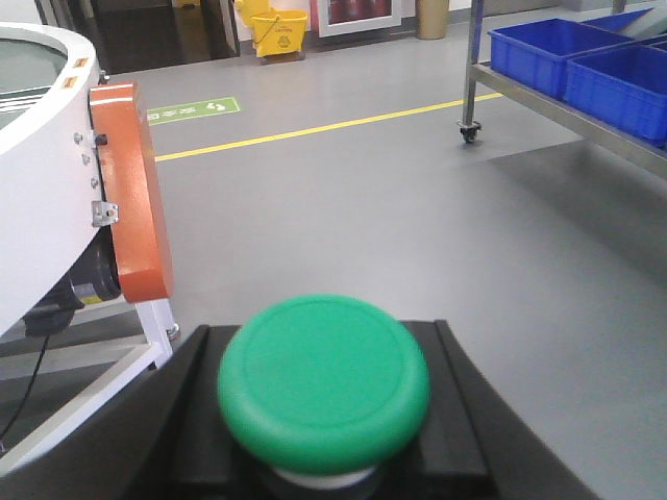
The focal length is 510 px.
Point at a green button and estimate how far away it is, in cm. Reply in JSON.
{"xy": [323, 380], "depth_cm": 8.3}
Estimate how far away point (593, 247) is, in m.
1.767
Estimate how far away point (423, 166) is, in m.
2.355
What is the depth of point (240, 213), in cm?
212.9
